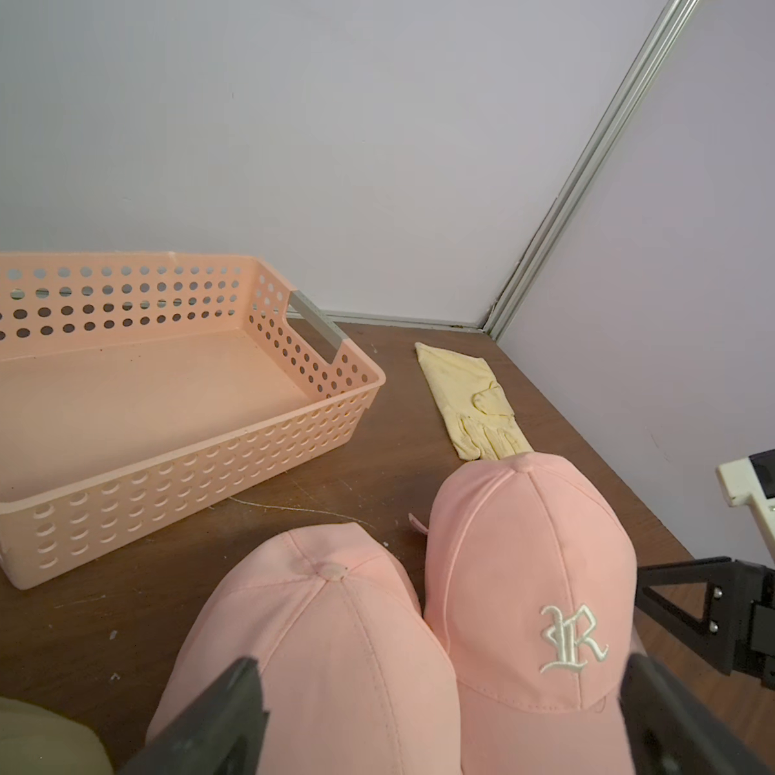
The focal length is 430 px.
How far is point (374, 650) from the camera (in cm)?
20.1
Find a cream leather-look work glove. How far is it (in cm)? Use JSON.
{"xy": [471, 402], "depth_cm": 60.7}
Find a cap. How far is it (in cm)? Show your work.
Location: (312, 606)
Edges: (181, 649), (442, 649)
Span in pixels = 442 - 181 = 261 px
Physical span ~ 13.0 cm
Distance from the camera = focal length * physical span / span in pixels = 430 * 13.0 / 261 = 21.4 cm
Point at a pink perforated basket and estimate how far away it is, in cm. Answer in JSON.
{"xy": [97, 391], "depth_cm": 35.7}
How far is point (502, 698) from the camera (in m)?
0.252
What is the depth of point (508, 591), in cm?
25.2
